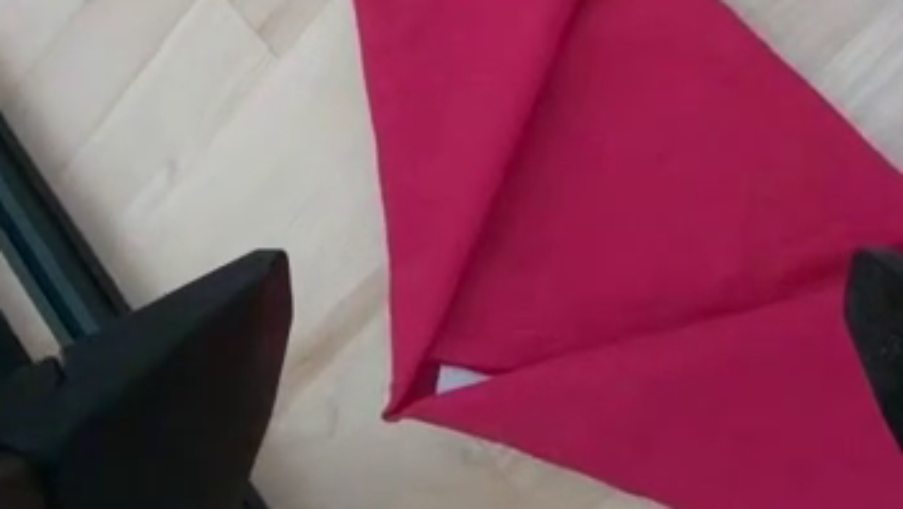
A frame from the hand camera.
Measured along the approach axis, the fingertips are short of the red cloth located at (638,193) by 13 cm.
